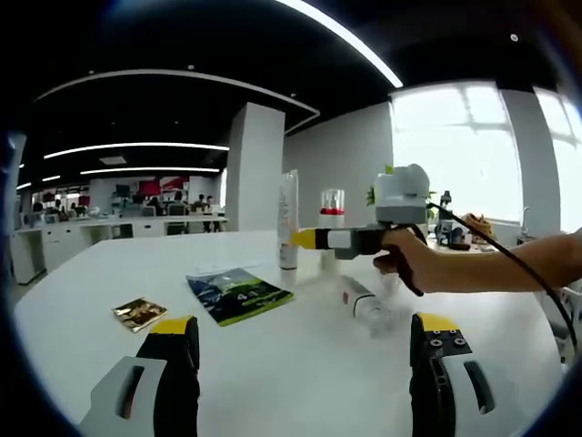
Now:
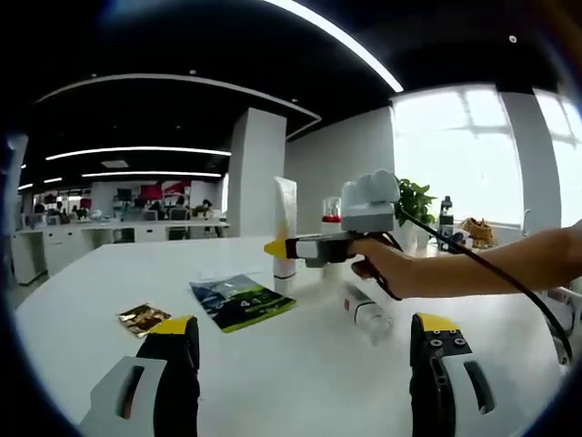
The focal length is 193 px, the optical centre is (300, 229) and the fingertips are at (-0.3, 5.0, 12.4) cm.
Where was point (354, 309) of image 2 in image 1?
[353, 302]
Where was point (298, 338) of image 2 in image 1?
[296, 331]
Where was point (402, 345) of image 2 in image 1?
[402, 338]
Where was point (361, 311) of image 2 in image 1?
[361, 304]
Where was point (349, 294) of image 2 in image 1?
[348, 287]
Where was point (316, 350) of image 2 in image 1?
[314, 344]
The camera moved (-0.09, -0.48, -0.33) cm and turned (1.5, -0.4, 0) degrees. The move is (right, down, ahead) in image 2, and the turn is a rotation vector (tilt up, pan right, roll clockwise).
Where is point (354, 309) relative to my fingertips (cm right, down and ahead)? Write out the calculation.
Same point in image 1: (353, 302)
Lens distortion: small
With the camera's turn undone = (353, 302) rotated by (-1.5, 0.4, 0) degrees = (355, 308)
Disparity in x = 355 - 354 = 1 px, too small to triangulate
Depth ≈ 21.7 cm
Right of the camera ≈ 6.7 cm
Down from the camera ≈ 10.0 cm
From the fingertips = (right, down, depth) - fingertips = (6.7, 10.0, 21.7) - (-0.3, 5.0, 12.4) = (7.0, 5.0, 9.3) cm
Between the fingers? no
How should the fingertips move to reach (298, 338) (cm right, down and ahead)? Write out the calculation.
Same point in image 1: (296, 331)
Lens distortion: too large to triangulate
Depth ≈ 18.8 cm
Right of the camera ≈ -0.2 cm
Down from the camera ≈ 12.0 cm
From the fingertips = (right, down, depth) - fingertips = (-0.2, 12.0, 18.8) - (-0.3, 5.0, 12.4) = (0.1, 7.0, 6.4) cm
Between the fingers? no
